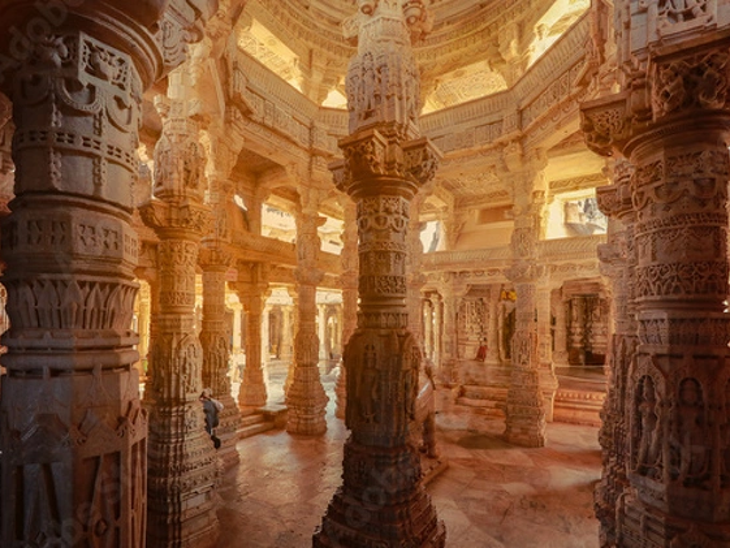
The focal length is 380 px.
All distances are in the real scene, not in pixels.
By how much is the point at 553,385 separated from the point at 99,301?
39.7ft

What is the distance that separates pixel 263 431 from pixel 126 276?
9.03m

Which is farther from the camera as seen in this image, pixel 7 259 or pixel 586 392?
pixel 586 392

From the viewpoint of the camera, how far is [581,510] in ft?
18.5

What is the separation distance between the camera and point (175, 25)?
1.98 metres

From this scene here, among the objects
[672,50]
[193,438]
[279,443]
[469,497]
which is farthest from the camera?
[279,443]

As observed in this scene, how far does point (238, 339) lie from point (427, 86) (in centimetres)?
1456

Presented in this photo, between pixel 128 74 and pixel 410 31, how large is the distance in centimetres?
345

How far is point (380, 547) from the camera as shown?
10.8ft

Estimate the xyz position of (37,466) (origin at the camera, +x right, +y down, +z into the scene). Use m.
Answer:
(-1.25, 0.73, 1.44)

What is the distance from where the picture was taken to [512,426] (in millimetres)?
8635

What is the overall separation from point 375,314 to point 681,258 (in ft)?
7.99

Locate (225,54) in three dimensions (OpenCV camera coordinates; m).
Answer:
(-2.67, -4.22, 7.28)

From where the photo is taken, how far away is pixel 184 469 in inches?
182

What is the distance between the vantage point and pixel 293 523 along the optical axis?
527 cm

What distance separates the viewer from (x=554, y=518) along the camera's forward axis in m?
5.40

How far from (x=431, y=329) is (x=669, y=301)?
19.8 metres

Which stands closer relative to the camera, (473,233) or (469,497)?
(469,497)

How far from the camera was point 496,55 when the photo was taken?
10297mm

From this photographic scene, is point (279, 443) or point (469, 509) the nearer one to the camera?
point (469, 509)

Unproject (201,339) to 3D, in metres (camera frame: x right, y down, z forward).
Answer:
(-3.06, 1.21, 7.08)

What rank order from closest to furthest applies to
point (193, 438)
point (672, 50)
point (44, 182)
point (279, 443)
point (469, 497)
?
1. point (44, 182)
2. point (672, 50)
3. point (193, 438)
4. point (469, 497)
5. point (279, 443)

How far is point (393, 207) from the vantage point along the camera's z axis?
3923mm
